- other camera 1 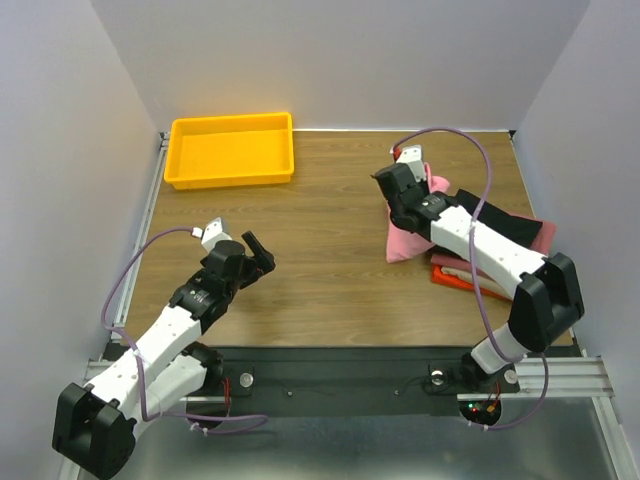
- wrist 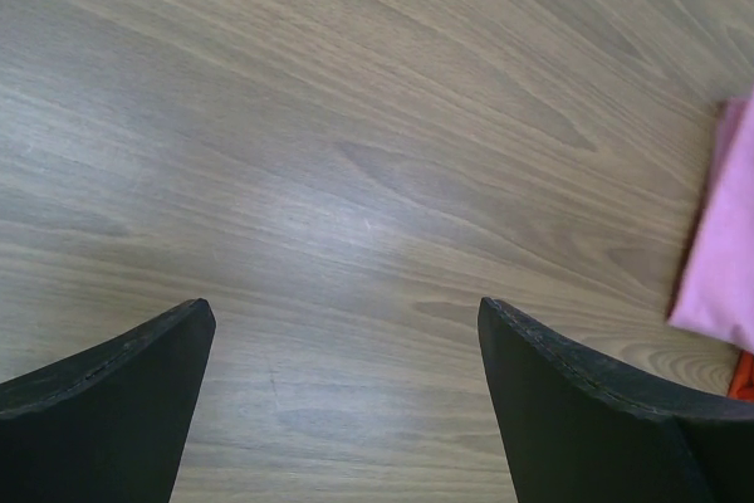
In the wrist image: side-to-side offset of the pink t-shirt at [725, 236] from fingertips right 30.5 centimeters
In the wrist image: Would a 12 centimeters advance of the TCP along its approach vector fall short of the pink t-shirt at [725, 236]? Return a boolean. true
